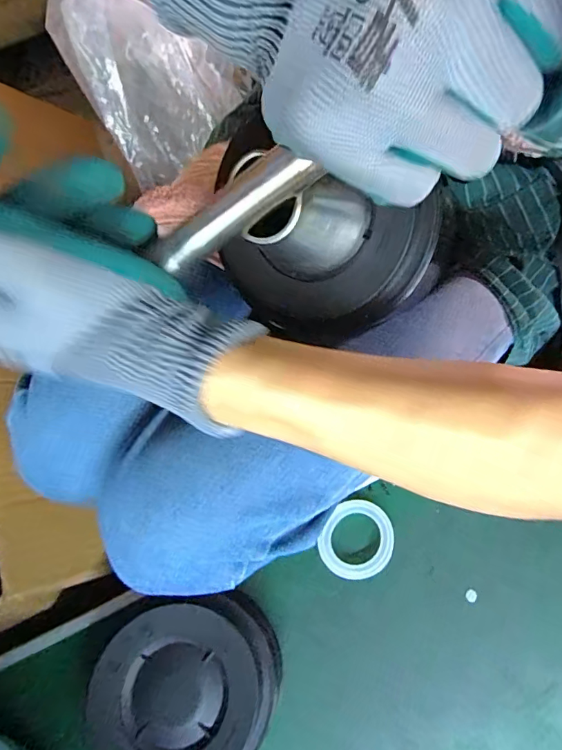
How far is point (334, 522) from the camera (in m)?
0.354
